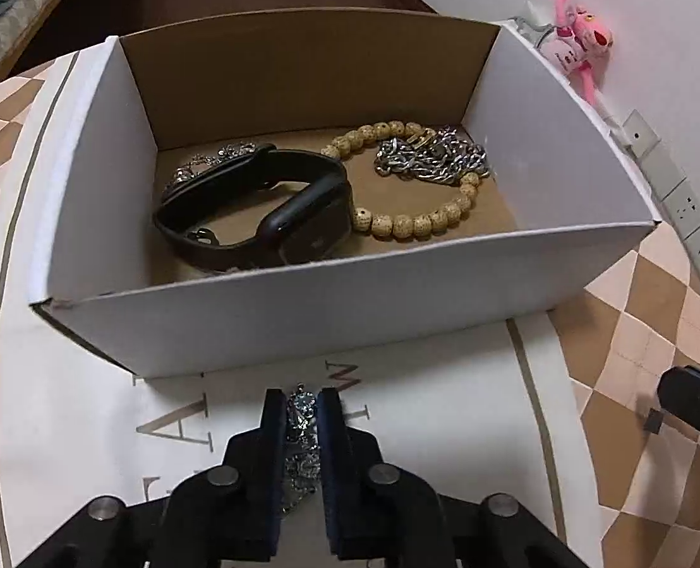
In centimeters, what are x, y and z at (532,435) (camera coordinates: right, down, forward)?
(7.4, 5.8, 13.4)

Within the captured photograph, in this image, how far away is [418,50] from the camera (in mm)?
156

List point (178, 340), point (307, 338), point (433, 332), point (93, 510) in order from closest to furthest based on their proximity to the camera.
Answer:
point (93, 510) < point (178, 340) < point (307, 338) < point (433, 332)

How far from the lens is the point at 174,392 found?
0.405ft

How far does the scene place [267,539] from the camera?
62 mm

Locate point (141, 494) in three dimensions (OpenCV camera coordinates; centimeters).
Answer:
(-7.0, 7.3, 10.5)

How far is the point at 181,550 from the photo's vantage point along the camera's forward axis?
5.1cm

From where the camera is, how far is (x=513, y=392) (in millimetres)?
141

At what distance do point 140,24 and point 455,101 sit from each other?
4.761 feet

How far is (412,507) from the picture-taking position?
0.067 meters

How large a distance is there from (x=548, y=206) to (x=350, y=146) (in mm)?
97

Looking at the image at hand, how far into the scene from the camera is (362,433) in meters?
0.098

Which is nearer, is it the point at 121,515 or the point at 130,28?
the point at 121,515

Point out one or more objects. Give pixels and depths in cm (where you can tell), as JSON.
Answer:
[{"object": "silver chain", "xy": [301, 440]}, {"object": "white box", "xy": [295, 324], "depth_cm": 10.1}, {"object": "bead bracelet", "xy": [429, 222]}, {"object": "black watch", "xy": [270, 220], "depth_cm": 12.1}]

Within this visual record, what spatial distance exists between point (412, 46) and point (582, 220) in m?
0.106

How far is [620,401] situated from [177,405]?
192 millimetres

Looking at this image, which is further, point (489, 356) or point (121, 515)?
point (489, 356)

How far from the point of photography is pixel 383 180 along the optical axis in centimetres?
17.7
